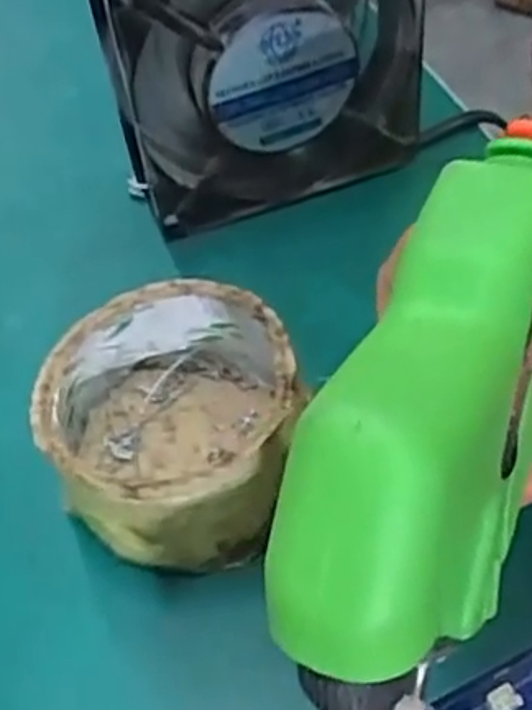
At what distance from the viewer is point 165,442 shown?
323 mm

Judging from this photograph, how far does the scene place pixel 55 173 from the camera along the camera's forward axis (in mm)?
433

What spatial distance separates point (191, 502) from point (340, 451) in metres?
0.132

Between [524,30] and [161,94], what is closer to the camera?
[161,94]

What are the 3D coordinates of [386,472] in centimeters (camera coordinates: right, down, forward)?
(1.9, 1.8, 14.7)

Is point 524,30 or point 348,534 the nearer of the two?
point 348,534

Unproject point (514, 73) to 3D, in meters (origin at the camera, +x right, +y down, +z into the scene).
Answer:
(0.434, -0.491, 1.602)

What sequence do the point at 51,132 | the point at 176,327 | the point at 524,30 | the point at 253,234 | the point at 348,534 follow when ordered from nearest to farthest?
the point at 348,534
the point at 176,327
the point at 253,234
the point at 51,132
the point at 524,30

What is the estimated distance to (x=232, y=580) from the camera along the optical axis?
29.8 centimetres

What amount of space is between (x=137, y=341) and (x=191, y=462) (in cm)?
4.8

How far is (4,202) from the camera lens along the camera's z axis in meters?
0.424

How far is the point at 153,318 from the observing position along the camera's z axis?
0.324m

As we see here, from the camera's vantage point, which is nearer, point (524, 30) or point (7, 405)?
point (7, 405)

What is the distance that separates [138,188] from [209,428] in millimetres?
133

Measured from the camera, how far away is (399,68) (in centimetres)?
38.9

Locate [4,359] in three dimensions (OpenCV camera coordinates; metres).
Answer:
(-0.103, 0.001, 0.373)

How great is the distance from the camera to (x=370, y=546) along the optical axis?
0.146 meters

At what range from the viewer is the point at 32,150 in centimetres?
45.2

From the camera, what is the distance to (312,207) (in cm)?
40.7

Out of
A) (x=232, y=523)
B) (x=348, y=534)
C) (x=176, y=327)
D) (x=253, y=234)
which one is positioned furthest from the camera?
(x=253, y=234)

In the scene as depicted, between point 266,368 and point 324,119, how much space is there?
0.114 m

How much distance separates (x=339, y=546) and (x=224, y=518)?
13.9cm

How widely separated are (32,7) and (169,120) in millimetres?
195
